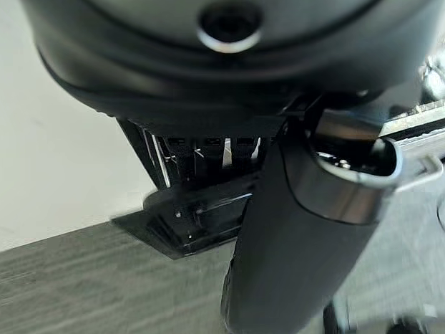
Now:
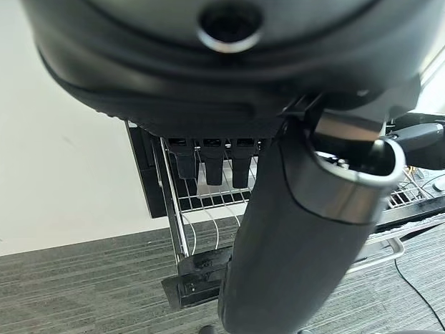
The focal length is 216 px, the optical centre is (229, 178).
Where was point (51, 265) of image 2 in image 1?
[71, 249]
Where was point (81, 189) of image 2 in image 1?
[77, 174]
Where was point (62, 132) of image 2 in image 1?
[26, 114]
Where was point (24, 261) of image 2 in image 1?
[45, 248]
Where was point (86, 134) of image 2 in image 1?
[55, 112]
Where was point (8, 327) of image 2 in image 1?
[42, 312]
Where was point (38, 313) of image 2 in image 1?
[68, 296]
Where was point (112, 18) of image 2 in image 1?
on the gripper
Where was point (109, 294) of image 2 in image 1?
[133, 272]
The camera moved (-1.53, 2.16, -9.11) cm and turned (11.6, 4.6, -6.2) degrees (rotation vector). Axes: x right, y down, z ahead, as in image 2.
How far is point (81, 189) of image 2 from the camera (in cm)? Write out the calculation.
Same point in image 1: (77, 174)
Lens distortion: small
With the camera's turn undone = (77, 174) rotated by (-11.6, -4.6, 6.2) degrees = (47, 200)
Parallax in x = 47 - 81 = -34 px
Pixels from centre = 47 - 229 = -182 px
Depth = (focal length * move right - pixels from centre * move ahead) / parallax = (216 * (-1.53) - (-182) * (-9.11)) / (-34) = (-330.48 - 1658.02) / (-34) = -1988.5 / (-34) = 58.5 cm
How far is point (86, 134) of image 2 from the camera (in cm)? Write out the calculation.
Same point in image 1: (55, 112)
Lens distortion: small
With the camera's turn undone = (55, 112) rotated by (-11.6, -4.6, 6.2) degrees = (41, 135)
Parallax in x = 41 - 86 = -45 px
Pixels from centre = 41 - 229 = -188 px
Depth = (focal length * move right - pixels from centre * move ahead) / parallax = (216 * (-1.53) - (-188) * (-9.11)) / (-45) = (-330.48 - 1712.68) / (-45) = -2043.16 / (-45) = 45.4 cm
